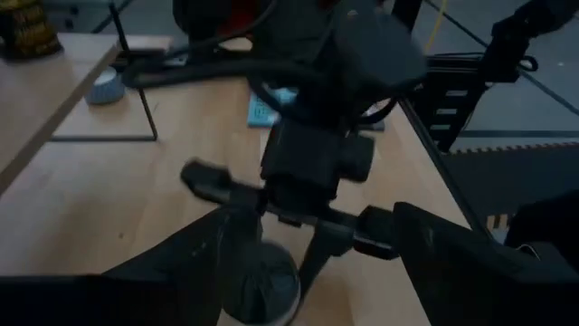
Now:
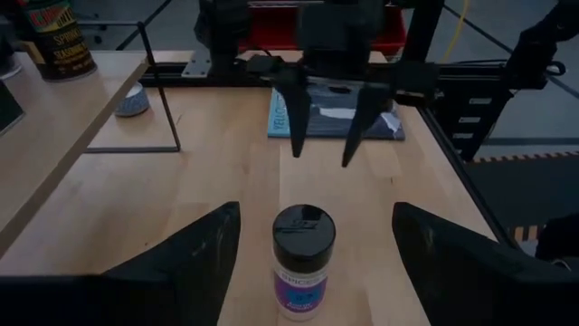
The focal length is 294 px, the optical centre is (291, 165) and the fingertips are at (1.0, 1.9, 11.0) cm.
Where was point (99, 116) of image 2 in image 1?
[67, 102]
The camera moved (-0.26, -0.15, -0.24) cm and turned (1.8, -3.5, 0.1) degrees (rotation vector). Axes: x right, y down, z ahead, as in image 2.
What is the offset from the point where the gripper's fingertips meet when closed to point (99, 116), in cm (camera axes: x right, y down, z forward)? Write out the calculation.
Match in image 1: (67, 102)
Lens distortion: small
Without the rotation = (67, 102) rotated by (-1.8, 3.5, -0.1) degrees = (95, 114)
Shift in x = 95 - 99 = -4 px, too small to triangulate
Depth by eye ≈ 24.6 cm
Right of the camera ≈ -16.3 cm
Down from the camera ≈ -4.2 cm
From the fingertips = (right, down, depth) - fingertips = (-16.3, -4.2, 24.6) - (1.0, 1.9, 11.0) = (-17.3, -6.1, 13.6) cm
Would the fingertips close on that exact spot? no
